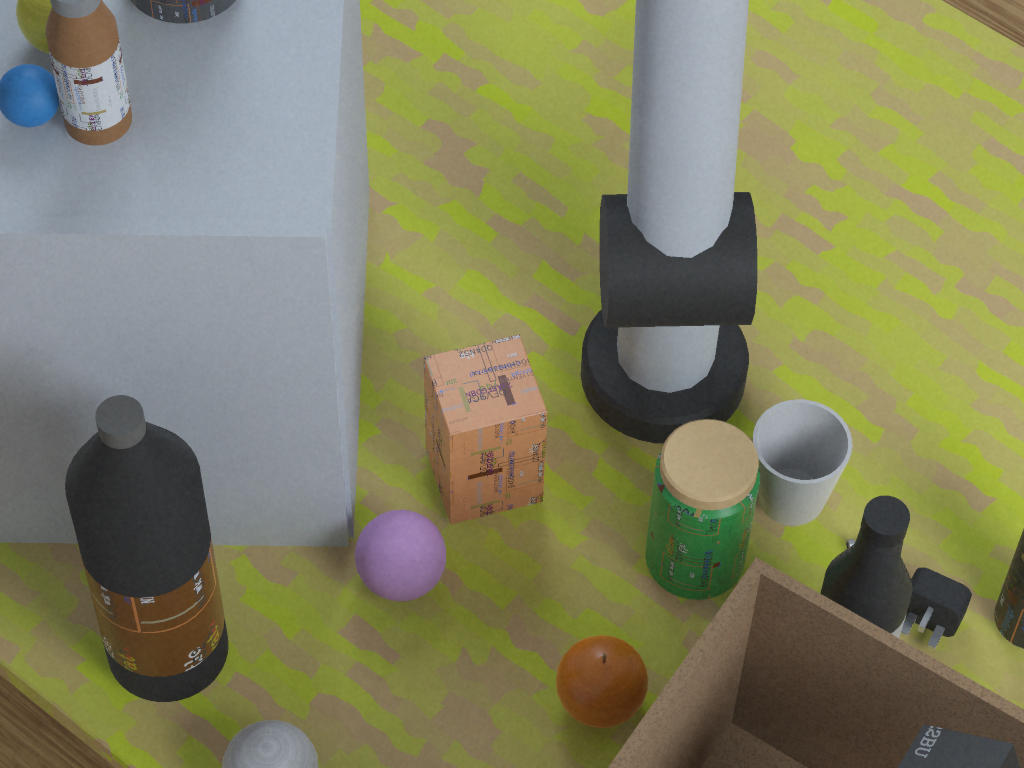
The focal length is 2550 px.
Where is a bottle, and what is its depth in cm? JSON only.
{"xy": [148, 554], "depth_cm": 164.9}
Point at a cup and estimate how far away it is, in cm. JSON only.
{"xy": [799, 459], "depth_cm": 192.6}
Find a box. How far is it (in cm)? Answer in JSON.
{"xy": [485, 428], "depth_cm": 181.0}
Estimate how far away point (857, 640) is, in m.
1.63
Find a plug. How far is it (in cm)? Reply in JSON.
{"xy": [936, 605], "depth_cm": 183.4}
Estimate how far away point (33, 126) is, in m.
1.61
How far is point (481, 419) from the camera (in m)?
1.81
